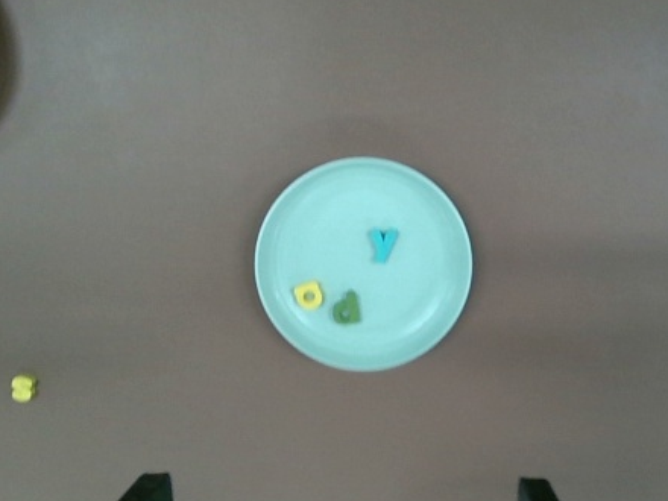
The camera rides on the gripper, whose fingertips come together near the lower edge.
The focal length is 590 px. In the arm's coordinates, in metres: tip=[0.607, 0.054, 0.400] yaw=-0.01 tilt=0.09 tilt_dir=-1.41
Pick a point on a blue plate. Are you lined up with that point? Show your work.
Blue plate: at (363, 260)
Going straight down, the gripper lands at: (367, 253)
Error right in the picture: about -0.004 m
Error up in the picture: about -0.007 m
Picture right, in the arm's axes = (cos(yaw), sin(yaw)) = (cos(-0.01), sin(-0.01)) = (1.000, -0.010)
Picture up, in the arm's axes = (-sin(yaw), cos(yaw)) = (0.010, 1.000)
Move = error right * picture right + error up * picture up = -0.004 * (1.000, -0.010) + (-0.007) * (0.010, 1.000) = (-0.004, -0.007) m
Target = tip + move = (0.607, 0.054) + (-0.004, -0.007) = (0.603, 0.047) m
Length of the move = sqrt((-0.004)^2 + (-0.007)^2) = 0.008 m
Lined up (within 0.02 m)? 0.008 < 0.02, so yes
